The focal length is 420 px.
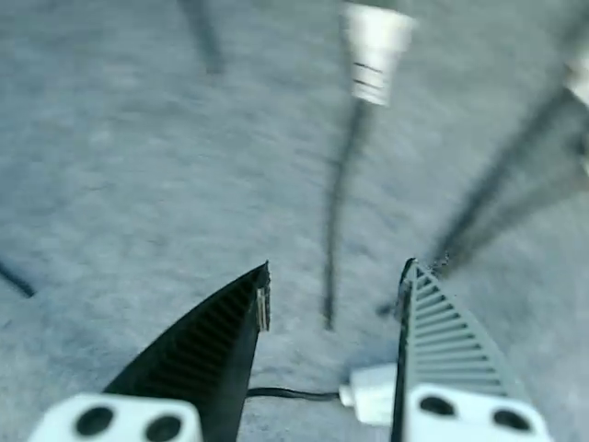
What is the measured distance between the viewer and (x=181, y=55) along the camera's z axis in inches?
7.81

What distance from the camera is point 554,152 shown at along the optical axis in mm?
206

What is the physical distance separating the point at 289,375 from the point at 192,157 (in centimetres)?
13.9

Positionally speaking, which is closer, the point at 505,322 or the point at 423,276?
the point at 423,276

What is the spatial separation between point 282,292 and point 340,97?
0.360ft

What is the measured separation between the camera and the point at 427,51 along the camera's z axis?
19.1 cm

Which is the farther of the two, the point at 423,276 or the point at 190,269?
the point at 190,269

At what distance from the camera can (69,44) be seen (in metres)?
0.198

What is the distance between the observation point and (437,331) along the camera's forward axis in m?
0.097

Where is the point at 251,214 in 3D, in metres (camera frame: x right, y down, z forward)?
(-0.017, -0.001, 0.218)

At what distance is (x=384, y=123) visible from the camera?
202mm

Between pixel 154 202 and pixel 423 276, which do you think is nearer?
pixel 423 276

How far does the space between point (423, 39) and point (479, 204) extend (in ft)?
0.282

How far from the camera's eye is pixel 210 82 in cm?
20.1

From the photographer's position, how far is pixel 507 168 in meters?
0.208

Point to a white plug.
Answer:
(375, 41)

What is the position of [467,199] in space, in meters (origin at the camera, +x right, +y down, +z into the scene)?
(0.093, -0.008, 0.213)

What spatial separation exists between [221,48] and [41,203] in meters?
0.128
